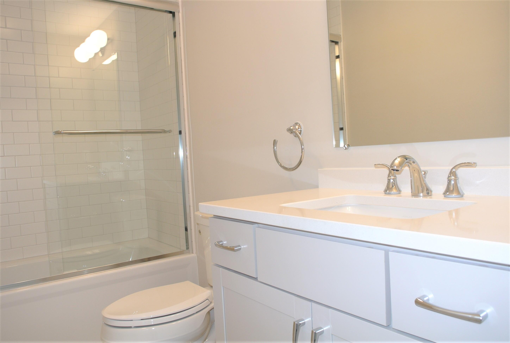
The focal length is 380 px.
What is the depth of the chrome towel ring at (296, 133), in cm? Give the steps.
Edge pixels: (288, 127), (292, 171)
Physical span ≈ 18.8 cm
Apparent span = √((292 - 288)² + (171 - 127)²) = 44 px
Distance from the camera = focal length · physical span / apparent span = 380 · 18.8 / 44 = 162.4 cm
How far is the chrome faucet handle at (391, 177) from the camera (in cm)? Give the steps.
Edge pixels: (382, 163), (394, 194)
Physical span ≈ 10.5 cm
Apparent span = √((394 - 382)² + (194 - 163)²) = 33 px
Distance from the camera = focal length · physical span / apparent span = 380 · 10.5 / 33 = 120.9 cm
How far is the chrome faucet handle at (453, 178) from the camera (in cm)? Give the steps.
Edge pixels: (465, 162), (450, 197)
Physical span ≈ 10.7 cm
Apparent span = √((465 - 450)² + (197 - 162)²) = 38 px
Distance from the camera = focal length · physical span / apparent span = 380 · 10.7 / 38 = 107.0 cm
